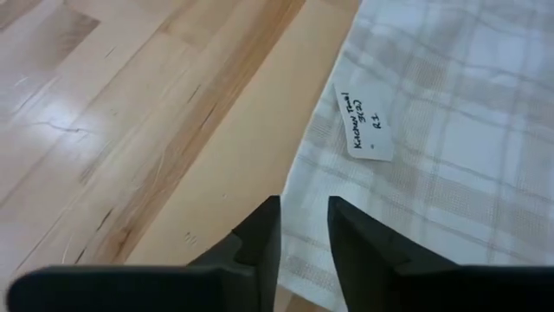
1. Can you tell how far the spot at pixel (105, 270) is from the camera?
3.5 centimeters.
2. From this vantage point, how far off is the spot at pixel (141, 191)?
17.1 centimeters.
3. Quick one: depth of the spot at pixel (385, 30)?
21.4 centimeters.
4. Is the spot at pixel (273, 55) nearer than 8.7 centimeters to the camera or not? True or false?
False.
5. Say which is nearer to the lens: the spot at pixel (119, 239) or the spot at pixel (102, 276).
The spot at pixel (102, 276).
